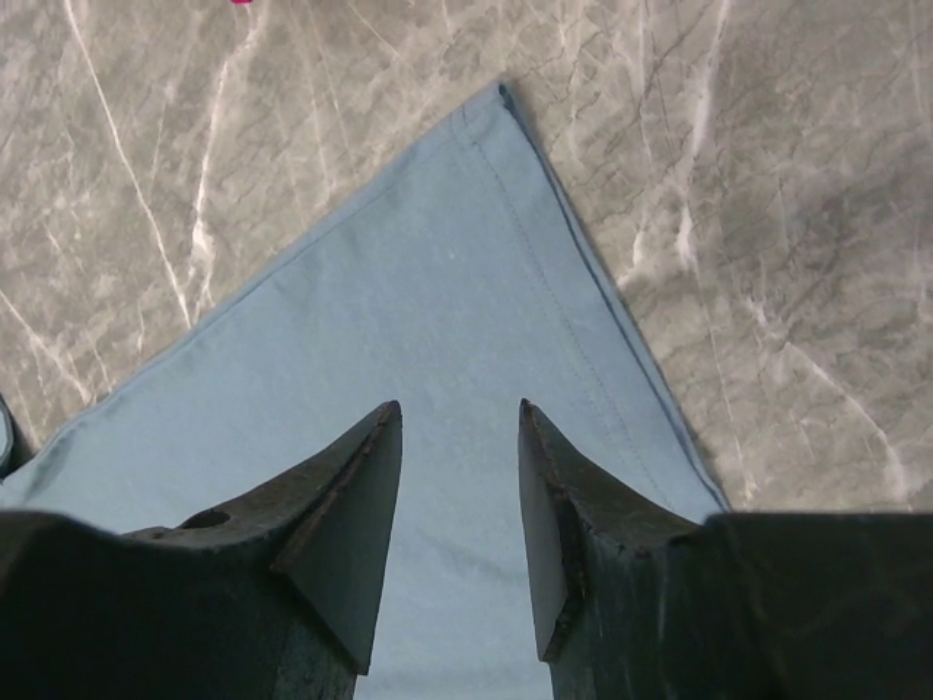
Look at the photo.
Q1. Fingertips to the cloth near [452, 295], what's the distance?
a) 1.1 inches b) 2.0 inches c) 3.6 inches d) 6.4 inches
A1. c

